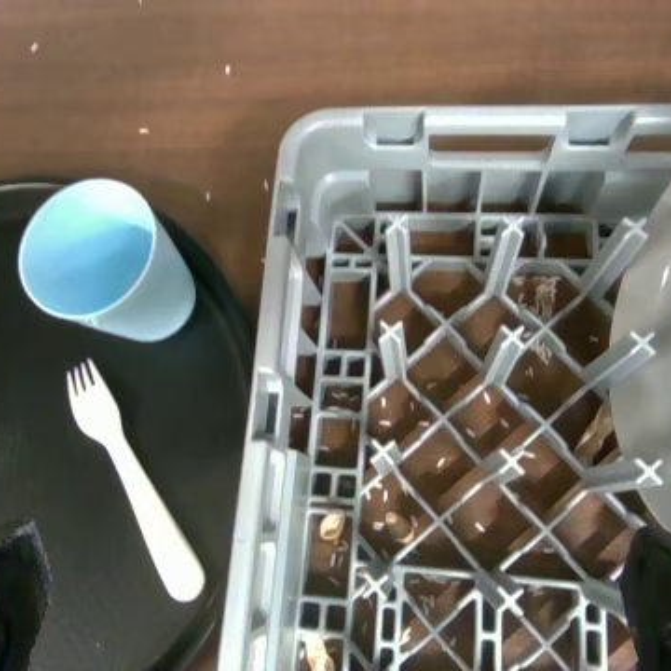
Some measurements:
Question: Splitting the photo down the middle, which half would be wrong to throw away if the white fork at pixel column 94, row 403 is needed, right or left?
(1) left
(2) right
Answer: 1

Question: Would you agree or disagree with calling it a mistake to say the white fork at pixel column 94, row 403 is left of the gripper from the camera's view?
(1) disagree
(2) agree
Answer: 1

